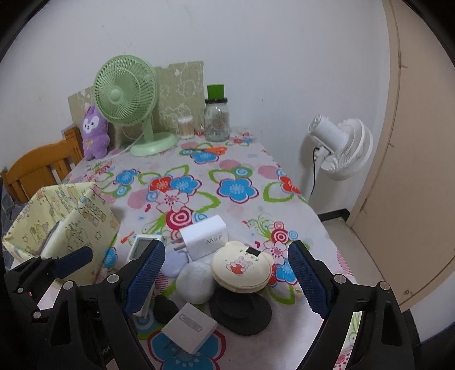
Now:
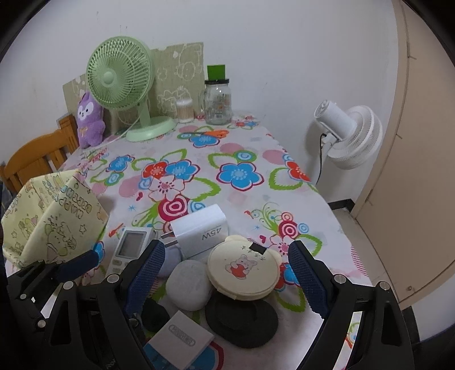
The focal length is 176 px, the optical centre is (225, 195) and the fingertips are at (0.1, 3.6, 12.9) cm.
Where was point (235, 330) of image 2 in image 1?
[235, 319]
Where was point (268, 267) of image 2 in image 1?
[262, 266]
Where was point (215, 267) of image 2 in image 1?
[217, 267]
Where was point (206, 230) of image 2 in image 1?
[209, 236]
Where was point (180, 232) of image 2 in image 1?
[188, 237]
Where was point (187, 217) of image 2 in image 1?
[192, 226]
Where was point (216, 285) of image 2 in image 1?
[218, 280]
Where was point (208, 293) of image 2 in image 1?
[212, 289]
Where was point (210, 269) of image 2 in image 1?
[213, 269]
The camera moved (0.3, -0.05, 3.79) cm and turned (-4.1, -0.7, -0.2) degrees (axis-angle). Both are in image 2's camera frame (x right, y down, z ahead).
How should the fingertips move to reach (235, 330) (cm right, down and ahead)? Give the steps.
Same point in image 1: (235, 319)
Lens distortion: too large to triangulate
Depth by eye ~ 12.3 cm
Right of the camera ~ 0.9 cm
Down from the camera ~ 12.1 cm
From the fingertips = (right, down, depth) - fingertips = (0.9, 12.1, 12.3) - (0.1, 3.6, 12.9) = (0.8, 8.5, -0.6) cm
Between the fingers? no
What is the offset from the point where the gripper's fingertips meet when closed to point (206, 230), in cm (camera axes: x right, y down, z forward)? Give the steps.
Same point in image 1: (209, 236)
Lens distortion: small
Corrected for the turn = (209, 236) rotated by (4.1, 0.7, 0.2) degrees = (211, 223)
Shift in y = 223 - 230 = -7 px, too small to triangulate
Depth by eye ~ 17.3 cm
Right of the camera = (x - centre x) * depth / focal length = (206 - 225) * 17.3 / 176 = -1.9 cm
Down from the camera = (y - centre y) * depth / focal length = (230 - 195) * 17.3 / 176 = 3.4 cm
From the fingertips = (right, down, depth) - fingertips = (-1.9, 3.4, 17.3) - (0.1, 3.6, 12.9) = (-2.0, -0.2, 4.4) cm
Between the fingers? no
